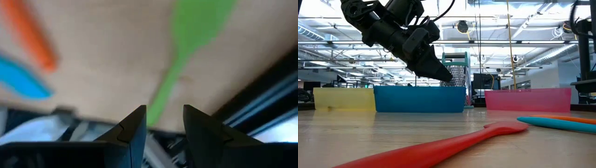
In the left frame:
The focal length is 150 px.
Teleop question: on the wrist feed, do I drive up or down to aim at the green spatula seen at (x=188, y=46)?
=> up
left or right of the gripper, the green spatula seen at (x=188, y=46)?
=> right
how far do the fingers have to go forward to get to the green spatula seen at (x=188, y=46)
=> 1.5 inches
